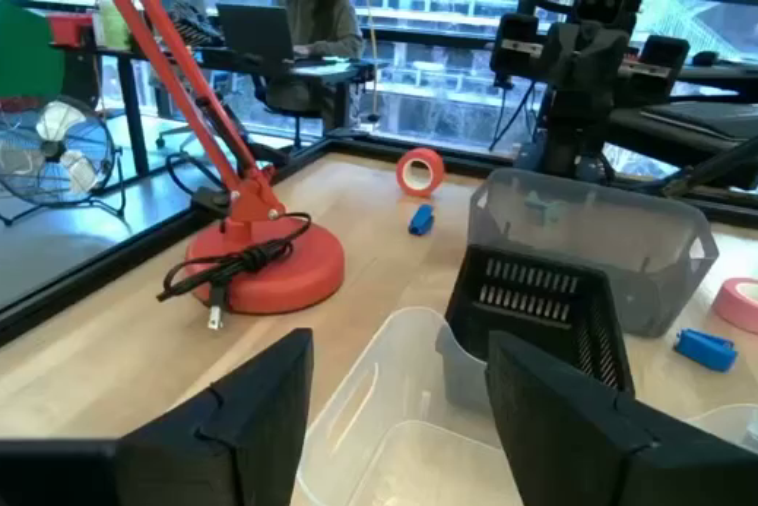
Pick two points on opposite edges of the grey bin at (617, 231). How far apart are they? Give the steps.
Real size ≈ 22.1 cm
Opposite edges: (492, 174), (694, 289)
Size in the image = √((694 − 492)² + (289 − 174)²) = 232 px
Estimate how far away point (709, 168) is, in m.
0.637
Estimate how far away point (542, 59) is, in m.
0.513
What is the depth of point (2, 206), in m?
2.564
